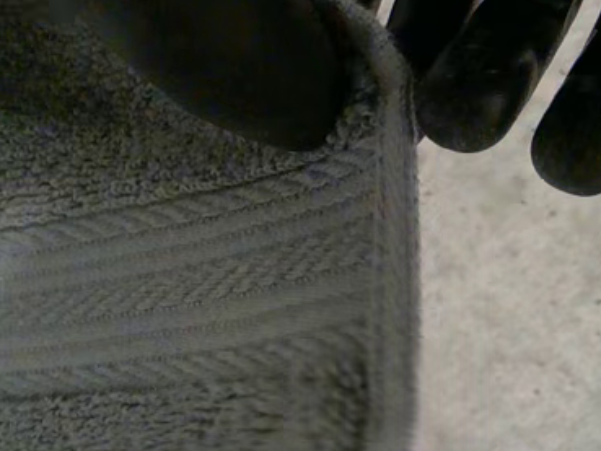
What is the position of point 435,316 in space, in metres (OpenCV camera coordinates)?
(0.139, 0.094, 0.653)

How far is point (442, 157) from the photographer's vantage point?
0.65 metres

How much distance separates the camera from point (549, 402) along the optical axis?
607 millimetres

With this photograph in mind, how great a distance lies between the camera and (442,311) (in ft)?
2.13

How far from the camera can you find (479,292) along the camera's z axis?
0.64 meters

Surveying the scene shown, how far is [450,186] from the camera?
2.129 feet

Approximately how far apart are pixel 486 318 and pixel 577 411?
4.84 inches

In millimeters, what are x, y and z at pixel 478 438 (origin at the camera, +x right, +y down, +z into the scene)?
(178, 214, 634)

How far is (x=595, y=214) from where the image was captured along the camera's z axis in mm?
592

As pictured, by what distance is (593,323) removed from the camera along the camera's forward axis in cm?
59.2

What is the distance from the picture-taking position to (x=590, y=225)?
59.4cm

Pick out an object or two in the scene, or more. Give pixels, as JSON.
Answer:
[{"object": "flat woven band", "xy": [113, 272]}]
